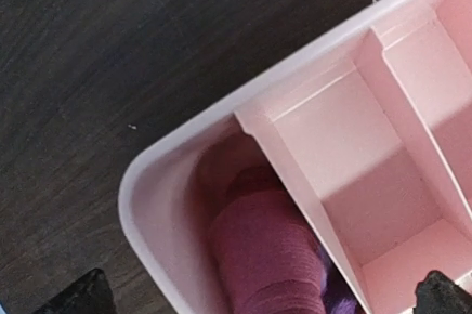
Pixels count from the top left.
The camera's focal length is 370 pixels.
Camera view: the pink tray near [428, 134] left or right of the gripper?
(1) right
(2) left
(1) right
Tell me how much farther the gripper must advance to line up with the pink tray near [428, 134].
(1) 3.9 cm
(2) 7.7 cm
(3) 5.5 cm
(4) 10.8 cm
(3) 5.5 cm
